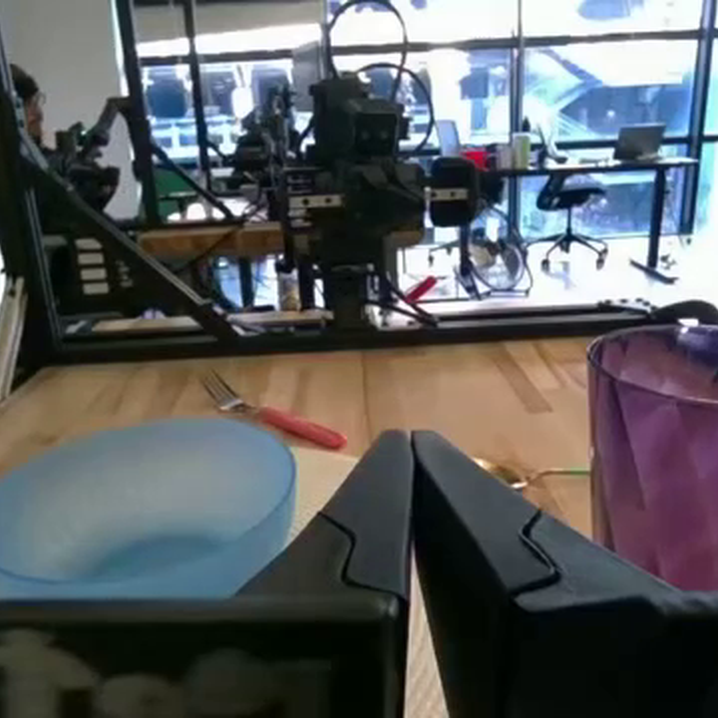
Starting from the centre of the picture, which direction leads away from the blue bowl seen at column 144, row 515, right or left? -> Right.
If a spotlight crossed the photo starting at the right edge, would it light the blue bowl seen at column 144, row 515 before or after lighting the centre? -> After.
